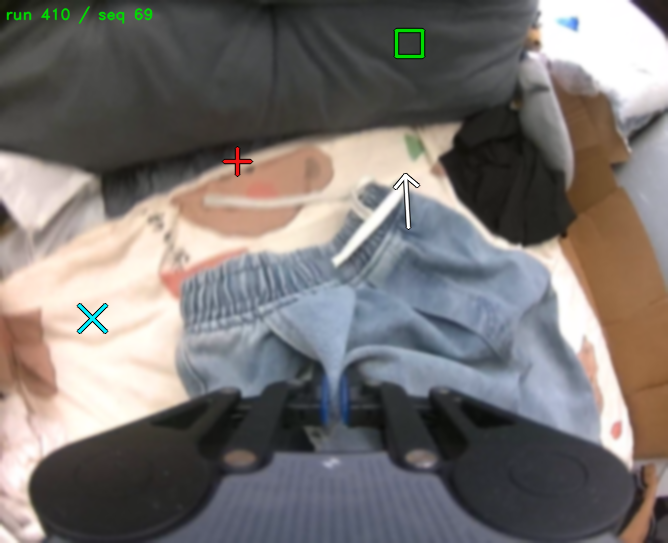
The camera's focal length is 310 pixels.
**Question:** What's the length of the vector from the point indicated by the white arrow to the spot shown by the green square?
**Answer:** Best guess: 20.2 centimeters.

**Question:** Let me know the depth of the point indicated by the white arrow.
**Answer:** Close to 42.0 centimeters.

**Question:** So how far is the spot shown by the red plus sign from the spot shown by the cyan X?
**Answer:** Estimated: 24.7 centimeters.

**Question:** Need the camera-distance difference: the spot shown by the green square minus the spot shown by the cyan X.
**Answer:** It's 7.9 centimeters deeper.

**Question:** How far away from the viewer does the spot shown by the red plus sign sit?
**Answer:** Its depth is about 34.3 centimeters.

